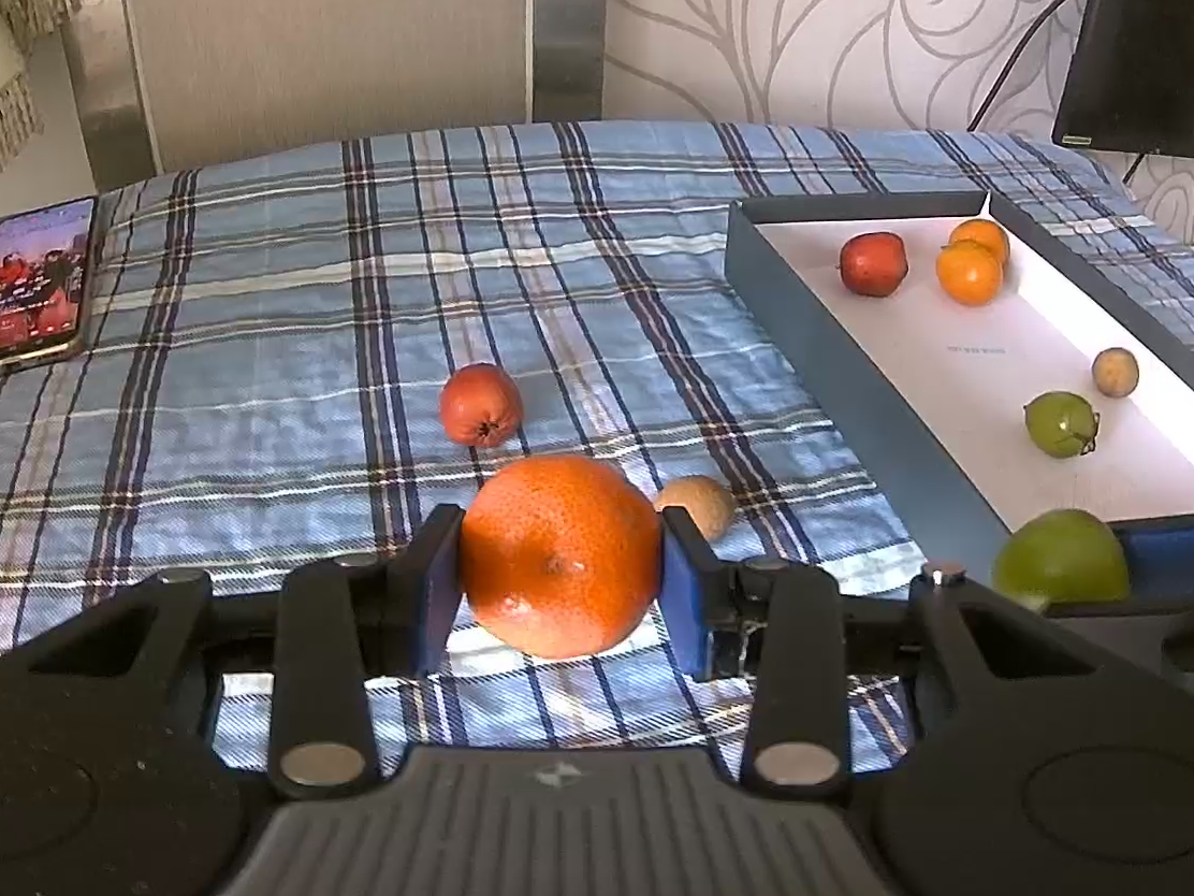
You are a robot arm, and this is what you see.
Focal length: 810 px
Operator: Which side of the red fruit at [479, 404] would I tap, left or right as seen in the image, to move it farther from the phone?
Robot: left
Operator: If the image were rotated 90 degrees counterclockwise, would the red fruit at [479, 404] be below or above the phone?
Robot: above
